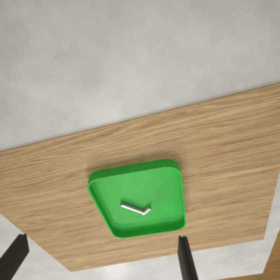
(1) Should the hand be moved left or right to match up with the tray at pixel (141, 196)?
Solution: right
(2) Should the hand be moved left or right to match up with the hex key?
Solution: right
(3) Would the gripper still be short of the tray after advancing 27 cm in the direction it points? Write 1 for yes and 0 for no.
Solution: 0
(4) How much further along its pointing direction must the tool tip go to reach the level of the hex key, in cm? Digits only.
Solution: 21.1
